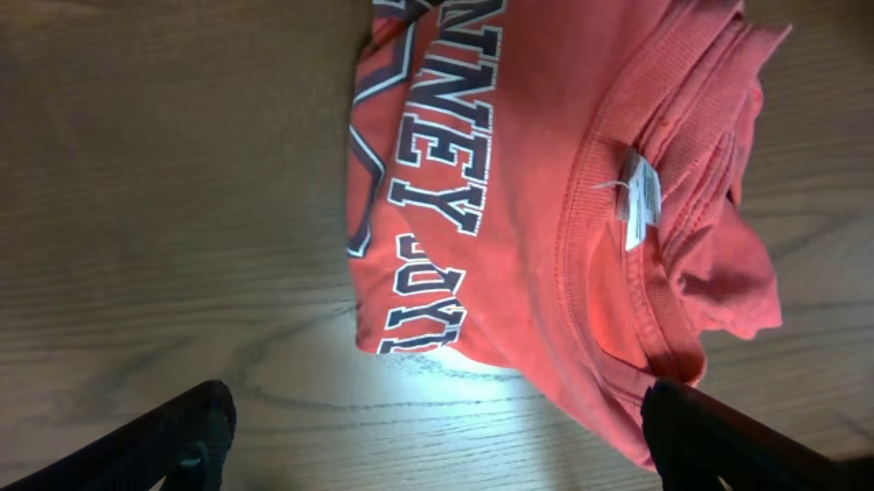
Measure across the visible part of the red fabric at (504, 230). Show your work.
True size ~ 19.6 cm
Endpoints: (348, 228), (754, 234)
Size in the image = sqrt((754 - 348)**2 + (234 - 228)**2) = 406 px
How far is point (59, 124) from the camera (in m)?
0.233
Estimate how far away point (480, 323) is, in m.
0.224
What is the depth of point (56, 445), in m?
0.287
